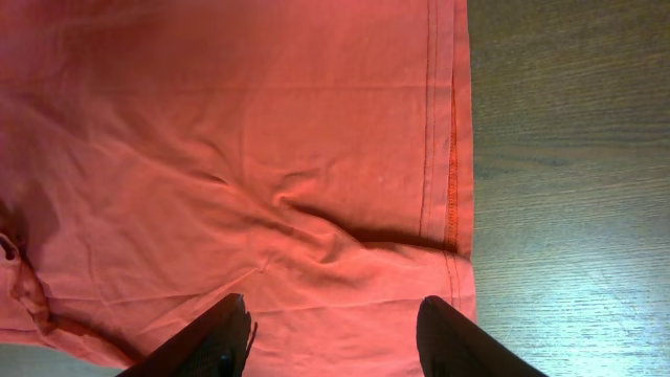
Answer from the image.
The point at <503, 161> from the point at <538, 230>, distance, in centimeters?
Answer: Approximately 6.0 centimeters.
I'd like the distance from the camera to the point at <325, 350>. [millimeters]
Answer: Approximately 306 millimeters.
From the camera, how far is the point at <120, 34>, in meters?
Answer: Approximately 0.312 meters.
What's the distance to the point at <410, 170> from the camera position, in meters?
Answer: Approximately 0.272 meters.
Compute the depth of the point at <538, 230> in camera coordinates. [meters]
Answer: Approximately 0.259 meters.
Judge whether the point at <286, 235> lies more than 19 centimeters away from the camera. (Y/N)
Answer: Y.
